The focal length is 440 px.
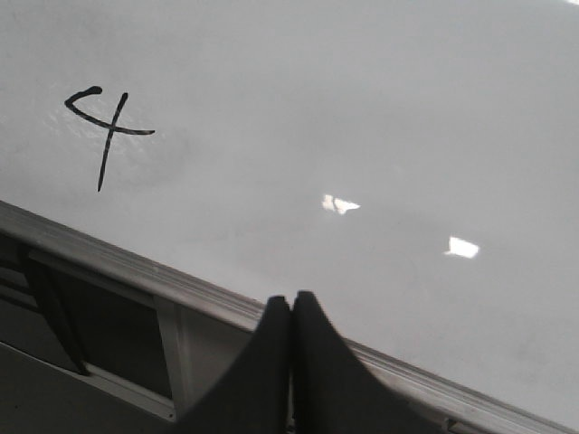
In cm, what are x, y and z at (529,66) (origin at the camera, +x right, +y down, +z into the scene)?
(12.4, -7.4, 23.5)

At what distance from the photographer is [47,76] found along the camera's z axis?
292 millimetres

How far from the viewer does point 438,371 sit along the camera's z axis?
0.854ft

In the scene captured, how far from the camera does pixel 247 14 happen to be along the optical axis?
0.26m

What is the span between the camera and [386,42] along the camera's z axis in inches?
9.77

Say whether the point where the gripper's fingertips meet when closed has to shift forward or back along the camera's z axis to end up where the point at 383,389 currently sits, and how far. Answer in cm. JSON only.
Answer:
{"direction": "back", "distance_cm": 4.5}

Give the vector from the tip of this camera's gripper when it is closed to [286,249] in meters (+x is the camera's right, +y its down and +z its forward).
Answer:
(-0.005, -0.006, 0.153)

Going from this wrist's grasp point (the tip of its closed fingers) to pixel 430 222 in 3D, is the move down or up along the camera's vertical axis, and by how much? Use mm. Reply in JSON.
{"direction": "up", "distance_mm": 23}

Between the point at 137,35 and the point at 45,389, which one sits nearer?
the point at 137,35

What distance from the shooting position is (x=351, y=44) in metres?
0.25

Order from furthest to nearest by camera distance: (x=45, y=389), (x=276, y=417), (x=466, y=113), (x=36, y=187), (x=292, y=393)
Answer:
(x=45, y=389) → (x=36, y=187) → (x=466, y=113) → (x=292, y=393) → (x=276, y=417)

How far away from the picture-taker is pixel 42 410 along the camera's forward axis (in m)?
1.01

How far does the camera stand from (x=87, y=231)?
295 millimetres

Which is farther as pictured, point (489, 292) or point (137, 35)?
point (137, 35)

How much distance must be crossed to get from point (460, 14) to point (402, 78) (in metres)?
0.04

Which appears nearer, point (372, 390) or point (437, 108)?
point (372, 390)

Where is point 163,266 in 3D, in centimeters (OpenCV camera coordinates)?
(-8.4, 3.8, 28.8)

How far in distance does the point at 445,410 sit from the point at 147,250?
205mm

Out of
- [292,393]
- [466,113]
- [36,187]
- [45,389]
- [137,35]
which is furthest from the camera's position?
[45,389]

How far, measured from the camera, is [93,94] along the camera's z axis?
0.29m

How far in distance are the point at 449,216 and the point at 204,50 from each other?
0.17 metres

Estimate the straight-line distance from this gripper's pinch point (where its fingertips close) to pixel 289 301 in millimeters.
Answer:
158

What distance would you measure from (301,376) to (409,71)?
0.670ft

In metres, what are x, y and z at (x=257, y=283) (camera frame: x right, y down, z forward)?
(-0.022, 0.047, 0.276)

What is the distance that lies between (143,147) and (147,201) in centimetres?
3.4

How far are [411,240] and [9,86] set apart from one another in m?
0.28

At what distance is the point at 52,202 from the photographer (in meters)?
0.30
